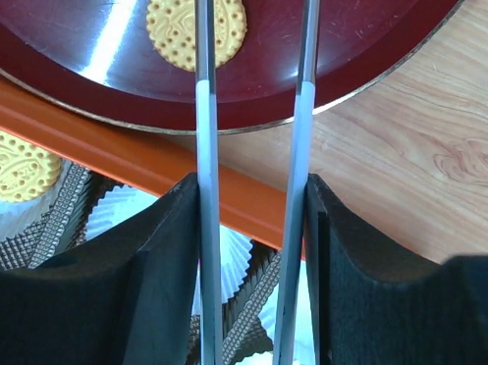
If this image were split down the middle into two tiles, which tile would lack the golden cookie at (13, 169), left or right? Answer: right
After spinning the image a half circle, would the golden cookie lie right or left of centre? Answer: right
